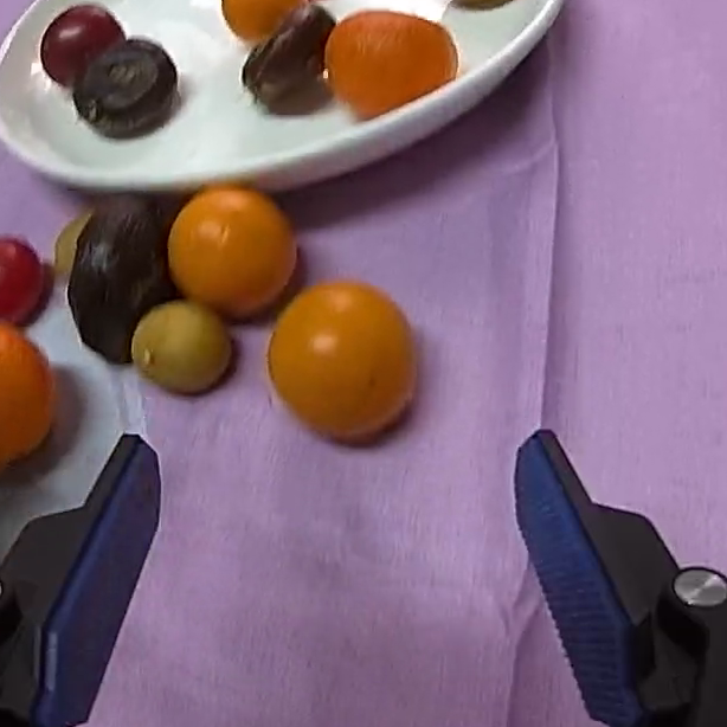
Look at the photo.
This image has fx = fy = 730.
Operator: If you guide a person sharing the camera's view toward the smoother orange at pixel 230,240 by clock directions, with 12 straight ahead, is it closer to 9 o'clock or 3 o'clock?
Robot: 9 o'clock
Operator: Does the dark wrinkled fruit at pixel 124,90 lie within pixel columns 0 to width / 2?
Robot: Yes
